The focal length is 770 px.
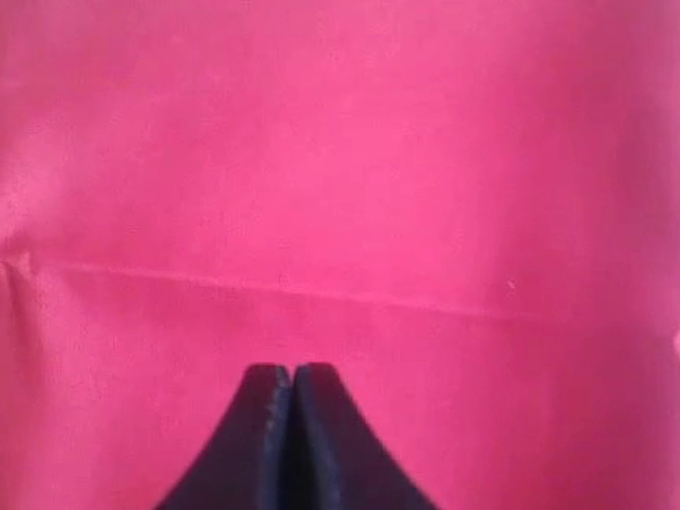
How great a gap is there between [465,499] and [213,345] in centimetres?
8.5

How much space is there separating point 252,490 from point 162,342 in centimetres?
15.6

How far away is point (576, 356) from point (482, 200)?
51mm

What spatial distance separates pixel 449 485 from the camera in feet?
0.757

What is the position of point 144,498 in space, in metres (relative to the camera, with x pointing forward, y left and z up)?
(0.232, 0.058, -0.072)

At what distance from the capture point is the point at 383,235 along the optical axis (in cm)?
23.1

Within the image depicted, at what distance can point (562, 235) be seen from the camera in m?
0.230

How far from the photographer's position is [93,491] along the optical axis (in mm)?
232

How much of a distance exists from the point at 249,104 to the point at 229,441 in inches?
6.13

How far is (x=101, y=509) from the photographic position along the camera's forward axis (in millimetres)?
232

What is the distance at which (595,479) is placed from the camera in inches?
9.06

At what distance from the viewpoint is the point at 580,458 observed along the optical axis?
0.230 m

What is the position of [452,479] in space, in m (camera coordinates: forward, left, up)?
(0.231, -0.032, -0.064)

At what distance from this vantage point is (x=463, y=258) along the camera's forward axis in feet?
0.758

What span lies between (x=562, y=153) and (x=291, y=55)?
8.5 cm

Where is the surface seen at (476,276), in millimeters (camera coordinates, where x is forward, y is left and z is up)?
(231, -40, -6)

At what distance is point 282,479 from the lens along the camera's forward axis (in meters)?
0.093
